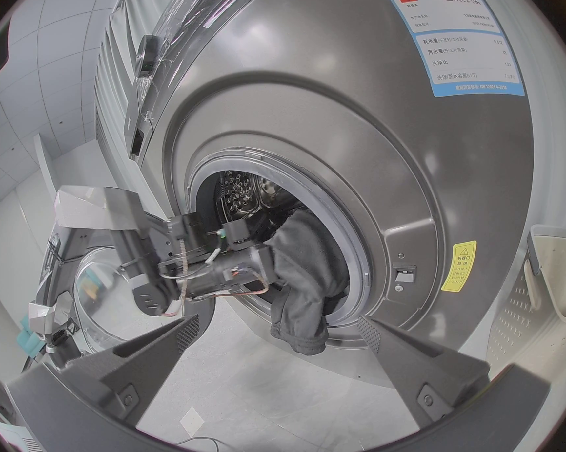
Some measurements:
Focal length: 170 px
1. How far is it from point (234, 139) over to point (357, 353), in centimeters?
Best guess: 38.9 centimetres.
2. In this picture, how far from the camera is point (389, 224), in centimeters?
Depth: 12.3 centimetres.
3. Of point (204, 206) and point (382, 331), which has the smaller depth?
The nearer one is point (382, 331).
4. Can you tell if point (357, 353) is more than 10 centimetres away from the camera?
yes
5. distance from point (204, 206) to point (376, 159), in centimeters?
I'd say 27.5 centimetres.
6. How long would a straight line from point (190, 183) to point (389, 224) be, in centimeters?
Looks like 25.9 centimetres.
7. Is it point (190, 183) or point (376, 159) that's closer to the camera?
Going with point (376, 159).
